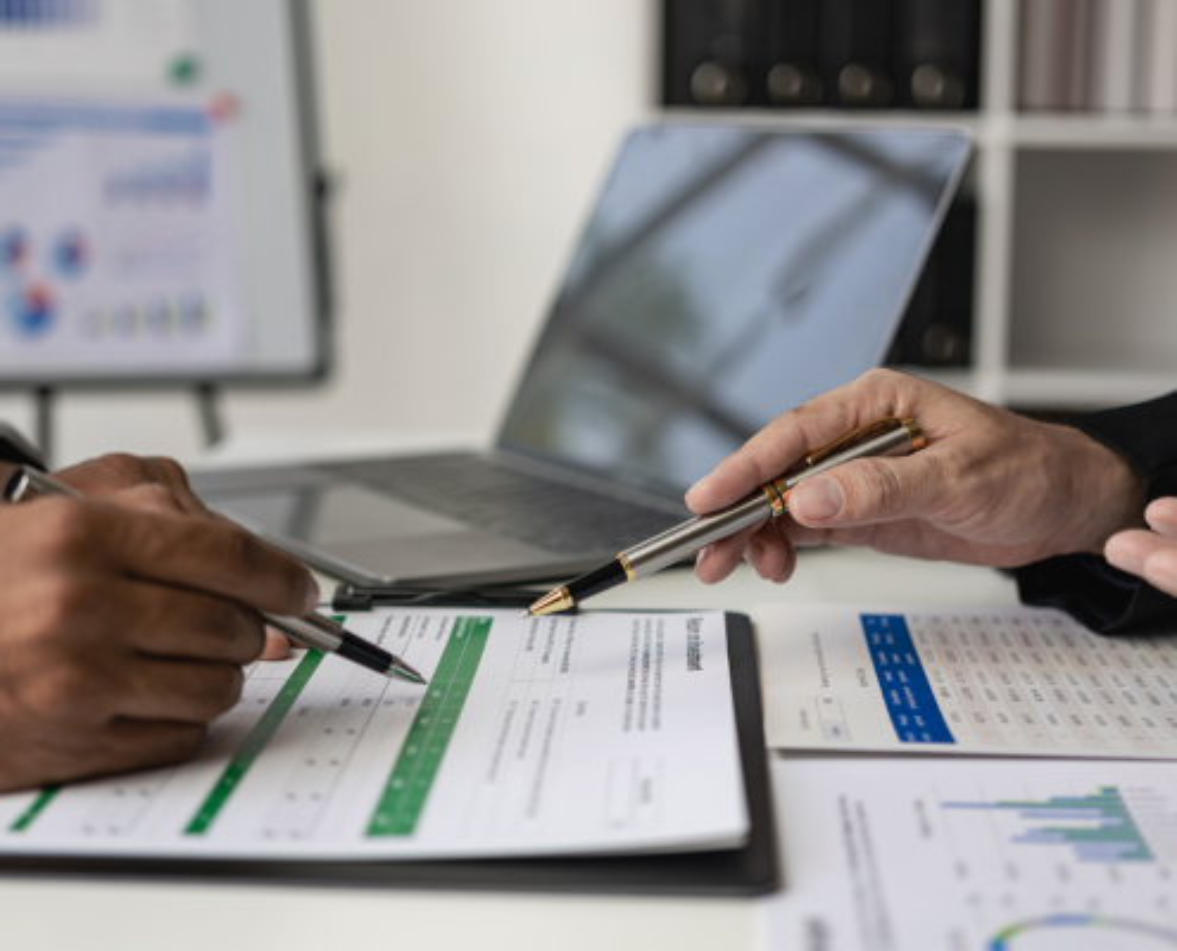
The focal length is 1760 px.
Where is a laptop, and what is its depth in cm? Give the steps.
Location: (643, 360)
Endpoints: (336, 574), (957, 131)
Size in the image = sqrt((957 - 336)^2 + (574 - 131)^2) = 763 px
Actual size ≈ 35.4 cm
Distance = focal length * actual size / size in the image = 1760 * 35.4 / 763 = 81.7 cm
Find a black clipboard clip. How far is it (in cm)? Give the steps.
Location: (429, 597)
Endpoints: (331, 597), (540, 593)
Size in the image = sqrt((540 - 331)^2 + (597 - 593)^2) = 209 px
Actual size ≈ 7.6 cm
Distance = focal length * actual size / size in the image = 1760 * 7.6 / 209 = 64.0 cm
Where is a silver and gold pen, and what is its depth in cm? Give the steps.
Location: (733, 517)
Endpoints: (524, 612), (914, 422)
Size in the image = sqrt((914 - 524)^2 + (612 - 422)^2) = 434 px
Actual size ≈ 15.0 cm
Distance = focal length * actual size / size in the image = 1760 * 15.0 / 434 = 60.8 cm
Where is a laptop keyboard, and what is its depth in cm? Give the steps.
Location: (514, 502)
Endpoints: (334, 467), (674, 524)
Size in the image = sqrt((674 - 334)^2 + (524 - 467)^2) = 345 px
Actual size ≈ 15.4 cm
Distance = focal length * actual size / size in the image = 1760 * 15.4 / 345 = 78.6 cm
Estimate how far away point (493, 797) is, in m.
0.501
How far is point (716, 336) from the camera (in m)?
0.827
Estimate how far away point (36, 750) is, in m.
0.503
